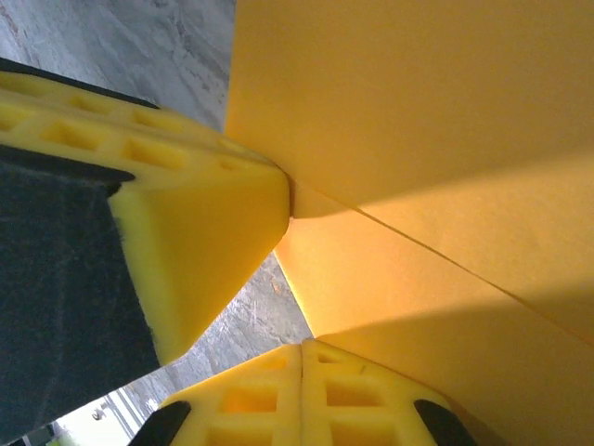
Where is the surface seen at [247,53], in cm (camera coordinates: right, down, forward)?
(-1.1, -3.7, 7.9)

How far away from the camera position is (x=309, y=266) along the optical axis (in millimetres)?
85

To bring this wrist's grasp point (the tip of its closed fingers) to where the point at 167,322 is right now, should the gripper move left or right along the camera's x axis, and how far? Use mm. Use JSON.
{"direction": "left", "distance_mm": 23}

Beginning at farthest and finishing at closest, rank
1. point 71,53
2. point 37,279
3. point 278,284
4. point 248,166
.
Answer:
point 71,53 → point 278,284 → point 248,166 → point 37,279

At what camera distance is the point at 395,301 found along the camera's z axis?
2.79 inches

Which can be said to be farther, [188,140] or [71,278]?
[188,140]

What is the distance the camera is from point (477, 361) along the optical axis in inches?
2.47

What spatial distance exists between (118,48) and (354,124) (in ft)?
0.306

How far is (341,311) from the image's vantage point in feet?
0.268

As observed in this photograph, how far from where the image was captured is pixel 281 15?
0.070 meters

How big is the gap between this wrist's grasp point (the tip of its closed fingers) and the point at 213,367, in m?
0.055

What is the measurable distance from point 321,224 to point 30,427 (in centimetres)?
6.4

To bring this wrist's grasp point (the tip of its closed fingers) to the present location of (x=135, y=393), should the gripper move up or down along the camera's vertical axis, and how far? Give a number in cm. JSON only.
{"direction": "down", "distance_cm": 6.8}

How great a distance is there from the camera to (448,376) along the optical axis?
67 mm

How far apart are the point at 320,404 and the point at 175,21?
3.76 inches

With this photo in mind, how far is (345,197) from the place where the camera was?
72mm

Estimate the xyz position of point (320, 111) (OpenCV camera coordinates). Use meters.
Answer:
(0.004, -0.022, 0.071)

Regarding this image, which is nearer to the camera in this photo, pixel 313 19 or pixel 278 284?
pixel 313 19

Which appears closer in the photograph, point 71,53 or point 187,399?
point 187,399

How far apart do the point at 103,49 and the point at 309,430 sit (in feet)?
0.436

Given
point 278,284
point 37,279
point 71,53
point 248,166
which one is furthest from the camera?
point 71,53

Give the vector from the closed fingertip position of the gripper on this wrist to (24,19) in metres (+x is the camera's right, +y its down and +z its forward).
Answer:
(-0.127, -0.129, 0.072)

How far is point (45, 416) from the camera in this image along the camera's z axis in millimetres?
62

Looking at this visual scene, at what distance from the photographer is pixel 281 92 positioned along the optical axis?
2.98 inches

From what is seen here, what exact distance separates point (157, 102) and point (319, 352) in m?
0.086

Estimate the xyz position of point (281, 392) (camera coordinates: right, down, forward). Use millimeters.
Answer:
(-3, 31, 67)

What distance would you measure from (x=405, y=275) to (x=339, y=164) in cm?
2.5
